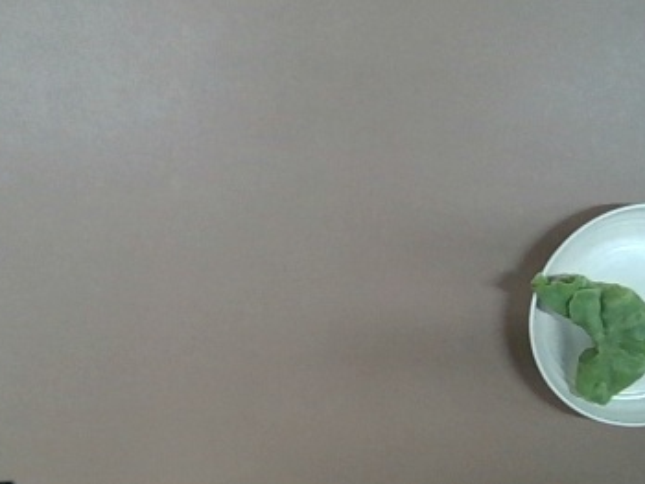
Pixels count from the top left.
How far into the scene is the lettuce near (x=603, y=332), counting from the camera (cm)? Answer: around 62.4 cm
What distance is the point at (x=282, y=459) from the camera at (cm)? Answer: around 65.7 cm
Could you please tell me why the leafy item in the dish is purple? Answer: The leafy item is actually green, not purple.
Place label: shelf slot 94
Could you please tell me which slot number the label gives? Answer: Slot 94
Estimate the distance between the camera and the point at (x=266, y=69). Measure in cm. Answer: around 60.7 cm
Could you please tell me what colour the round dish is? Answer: The round dish is white.
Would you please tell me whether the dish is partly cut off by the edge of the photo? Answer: Yes, it is.
